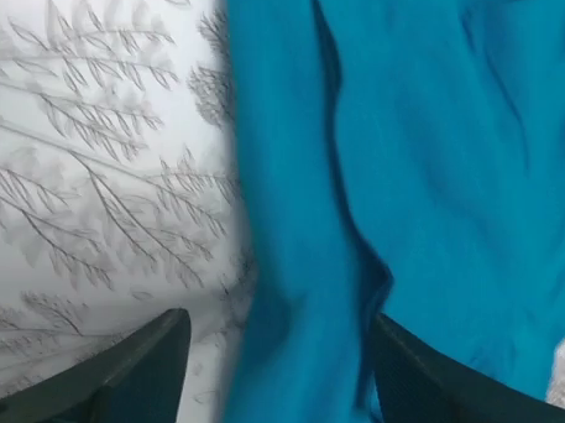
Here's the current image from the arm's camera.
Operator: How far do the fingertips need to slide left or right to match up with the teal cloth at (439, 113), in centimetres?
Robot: Right by 5.8 cm.
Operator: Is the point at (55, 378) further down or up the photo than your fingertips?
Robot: Down.
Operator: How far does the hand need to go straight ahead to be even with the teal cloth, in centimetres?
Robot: 7.1 cm.
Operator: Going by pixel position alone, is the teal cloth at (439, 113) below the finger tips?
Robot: No.
